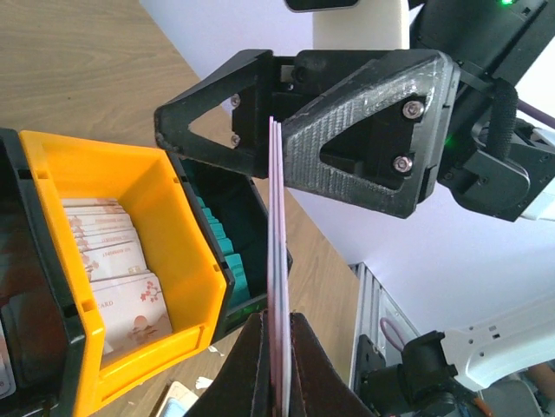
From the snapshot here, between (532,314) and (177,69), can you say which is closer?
(532,314)

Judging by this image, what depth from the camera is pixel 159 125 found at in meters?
0.125

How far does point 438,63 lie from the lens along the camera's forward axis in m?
0.119

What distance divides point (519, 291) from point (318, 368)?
0.825 meters

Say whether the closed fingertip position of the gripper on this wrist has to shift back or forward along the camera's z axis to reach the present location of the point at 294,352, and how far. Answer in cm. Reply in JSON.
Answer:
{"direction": "back", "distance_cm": 2.8}

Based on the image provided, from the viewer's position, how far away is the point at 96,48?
17.38 inches

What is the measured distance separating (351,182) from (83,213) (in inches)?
10.32

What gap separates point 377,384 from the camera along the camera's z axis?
1.581 feet

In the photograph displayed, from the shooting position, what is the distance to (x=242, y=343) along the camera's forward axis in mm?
72

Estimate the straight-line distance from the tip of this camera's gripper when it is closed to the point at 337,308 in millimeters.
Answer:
516

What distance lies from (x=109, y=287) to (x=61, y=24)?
34.4 centimetres

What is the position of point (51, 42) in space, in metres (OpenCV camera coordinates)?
(-0.257, -0.194, 0.385)

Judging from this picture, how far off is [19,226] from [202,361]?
202 mm

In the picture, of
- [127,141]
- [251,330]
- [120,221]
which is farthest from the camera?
[127,141]

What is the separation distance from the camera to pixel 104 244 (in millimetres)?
294

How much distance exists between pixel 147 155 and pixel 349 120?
0.769ft

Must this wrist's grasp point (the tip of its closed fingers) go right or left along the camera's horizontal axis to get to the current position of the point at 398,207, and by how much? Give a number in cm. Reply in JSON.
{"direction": "right", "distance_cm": 4.9}

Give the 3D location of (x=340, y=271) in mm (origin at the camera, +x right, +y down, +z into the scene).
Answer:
(125, 116, 666)

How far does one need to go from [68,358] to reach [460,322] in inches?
32.23

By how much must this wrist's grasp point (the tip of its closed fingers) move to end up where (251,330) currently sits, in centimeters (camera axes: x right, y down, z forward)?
(-0.7, -0.7, -1.7)

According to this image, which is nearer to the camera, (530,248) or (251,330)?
(251,330)

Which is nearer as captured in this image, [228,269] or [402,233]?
[228,269]

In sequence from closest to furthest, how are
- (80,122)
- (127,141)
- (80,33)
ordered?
(80,122)
(127,141)
(80,33)

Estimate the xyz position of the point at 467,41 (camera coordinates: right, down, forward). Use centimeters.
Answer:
(10.0, -8.9, 17.5)

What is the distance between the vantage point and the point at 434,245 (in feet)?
2.322

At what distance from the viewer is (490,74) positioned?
6.90 inches

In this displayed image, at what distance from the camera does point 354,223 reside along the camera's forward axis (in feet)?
2.391
